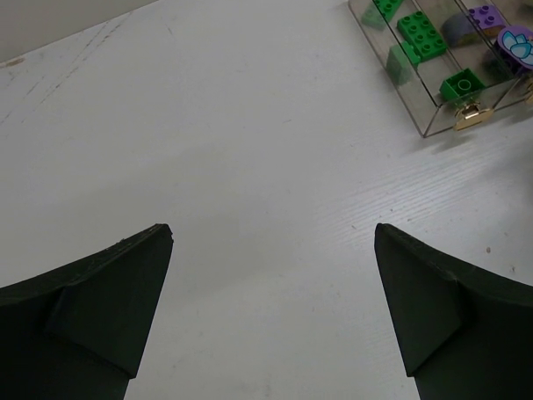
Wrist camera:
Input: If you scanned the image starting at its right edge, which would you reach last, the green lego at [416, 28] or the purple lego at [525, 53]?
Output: The green lego.
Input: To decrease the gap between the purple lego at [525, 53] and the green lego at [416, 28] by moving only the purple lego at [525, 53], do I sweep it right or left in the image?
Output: Left.
